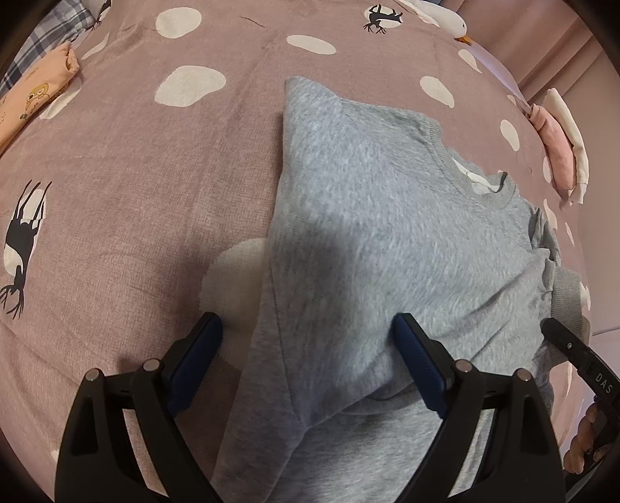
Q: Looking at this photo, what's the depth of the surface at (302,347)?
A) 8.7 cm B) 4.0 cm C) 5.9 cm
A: A) 8.7 cm
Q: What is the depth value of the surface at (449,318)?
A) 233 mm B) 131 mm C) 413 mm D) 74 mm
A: B) 131 mm
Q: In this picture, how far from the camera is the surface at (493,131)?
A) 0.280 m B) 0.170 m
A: A) 0.280 m
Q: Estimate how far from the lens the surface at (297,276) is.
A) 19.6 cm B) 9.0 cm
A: B) 9.0 cm
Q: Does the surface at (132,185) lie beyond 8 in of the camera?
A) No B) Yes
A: A) No
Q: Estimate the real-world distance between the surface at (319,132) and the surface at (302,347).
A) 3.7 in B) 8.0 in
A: A) 3.7 in
